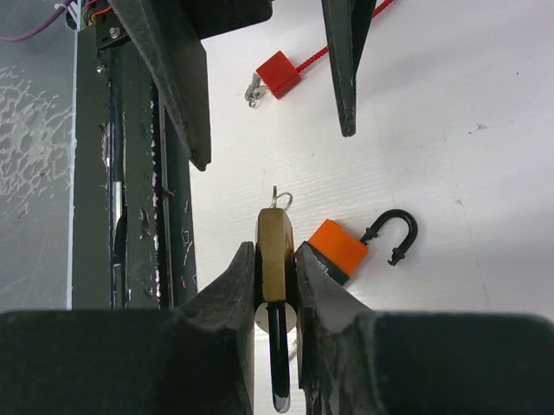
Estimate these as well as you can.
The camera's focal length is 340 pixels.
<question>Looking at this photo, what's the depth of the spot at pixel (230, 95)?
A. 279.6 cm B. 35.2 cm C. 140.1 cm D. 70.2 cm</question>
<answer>B</answer>
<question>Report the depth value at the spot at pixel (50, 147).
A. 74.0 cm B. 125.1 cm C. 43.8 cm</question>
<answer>C</answer>
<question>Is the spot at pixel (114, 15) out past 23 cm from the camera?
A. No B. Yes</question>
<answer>B</answer>
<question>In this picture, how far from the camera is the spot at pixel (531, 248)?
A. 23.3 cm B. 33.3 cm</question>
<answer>A</answer>
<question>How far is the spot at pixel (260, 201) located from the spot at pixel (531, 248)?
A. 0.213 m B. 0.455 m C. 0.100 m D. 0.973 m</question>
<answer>A</answer>
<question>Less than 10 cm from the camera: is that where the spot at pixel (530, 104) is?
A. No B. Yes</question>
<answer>A</answer>
